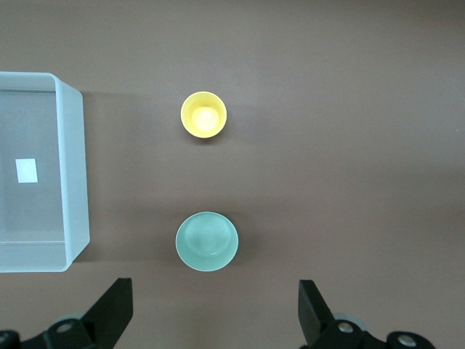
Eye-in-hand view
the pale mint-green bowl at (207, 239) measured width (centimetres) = 12.0
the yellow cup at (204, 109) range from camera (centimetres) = 54.6
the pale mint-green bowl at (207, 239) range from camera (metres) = 0.587
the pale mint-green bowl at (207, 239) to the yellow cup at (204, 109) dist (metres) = 0.264
